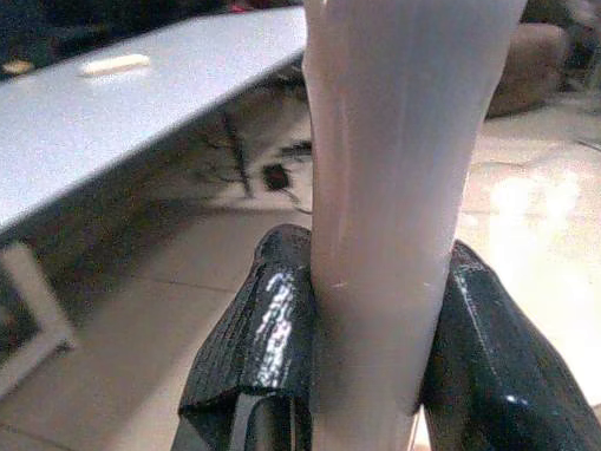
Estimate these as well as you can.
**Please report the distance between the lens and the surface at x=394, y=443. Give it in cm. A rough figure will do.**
Roughly 9 cm

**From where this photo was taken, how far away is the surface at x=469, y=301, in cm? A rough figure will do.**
Roughly 7 cm

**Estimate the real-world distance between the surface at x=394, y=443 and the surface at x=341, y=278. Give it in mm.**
Roughly 38 mm

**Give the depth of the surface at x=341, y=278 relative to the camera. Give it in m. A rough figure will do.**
Roughly 0.07 m

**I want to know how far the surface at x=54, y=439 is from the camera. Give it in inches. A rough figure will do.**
Roughly 38 in

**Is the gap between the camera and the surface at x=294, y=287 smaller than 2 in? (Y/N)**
N

